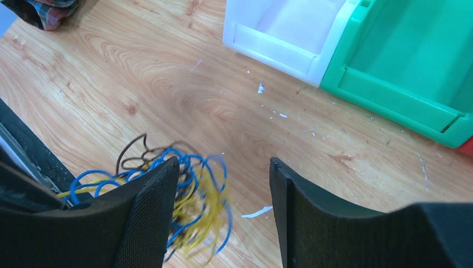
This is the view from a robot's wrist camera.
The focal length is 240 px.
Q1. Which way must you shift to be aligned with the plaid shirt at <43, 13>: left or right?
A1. Left

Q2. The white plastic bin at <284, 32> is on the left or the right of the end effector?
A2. Right

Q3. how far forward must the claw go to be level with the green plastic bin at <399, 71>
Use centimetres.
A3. About 12.5 centimetres

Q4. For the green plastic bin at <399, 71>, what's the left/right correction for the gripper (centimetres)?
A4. 17.6 centimetres to the right

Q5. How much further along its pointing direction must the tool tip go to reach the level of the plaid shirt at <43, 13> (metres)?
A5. About 0.287 metres

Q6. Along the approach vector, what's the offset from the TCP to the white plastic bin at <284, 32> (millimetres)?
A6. About 200 millimetres

